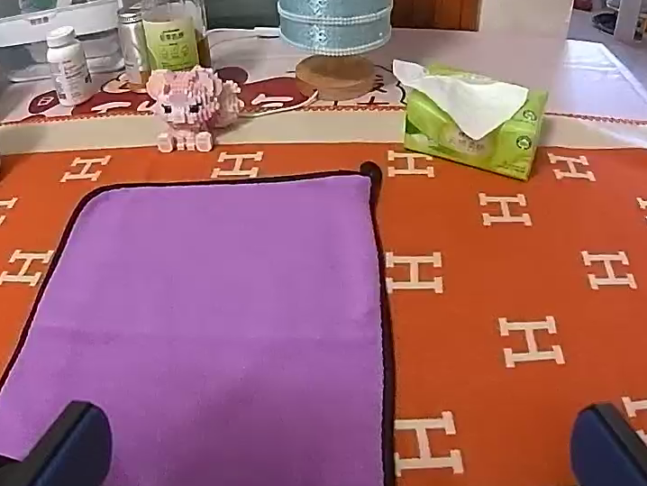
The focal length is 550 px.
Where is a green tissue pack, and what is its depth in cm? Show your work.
Position in the image: (446, 103)
Opposite edges: (406, 103), (539, 136)
Span in the image = √((539 − 406)² + (136 − 103)²) = 137 px
Real span ≈ 13.2 cm
Distance = focal length × real span / span in the image = 550 × 13.2 / 137 = 53.0 cm
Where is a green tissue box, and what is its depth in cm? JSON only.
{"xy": [506, 151], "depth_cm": 50.7}
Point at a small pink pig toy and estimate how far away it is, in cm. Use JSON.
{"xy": [195, 103], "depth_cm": 53.9}
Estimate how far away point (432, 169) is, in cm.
54.1
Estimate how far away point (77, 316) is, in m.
0.402
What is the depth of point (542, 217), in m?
0.490
